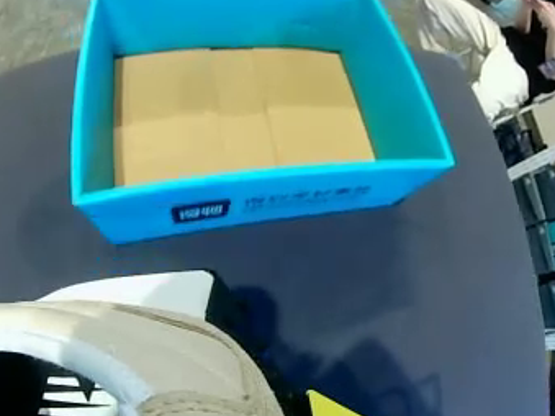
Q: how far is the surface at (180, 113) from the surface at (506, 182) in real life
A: 0.578 m
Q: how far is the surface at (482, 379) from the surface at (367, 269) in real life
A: 0.269 m
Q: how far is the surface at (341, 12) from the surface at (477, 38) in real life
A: 1.229 m
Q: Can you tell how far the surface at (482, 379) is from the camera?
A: 0.415 m
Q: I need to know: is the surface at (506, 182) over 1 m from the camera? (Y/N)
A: N
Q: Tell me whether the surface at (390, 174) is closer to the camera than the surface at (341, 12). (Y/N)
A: Y
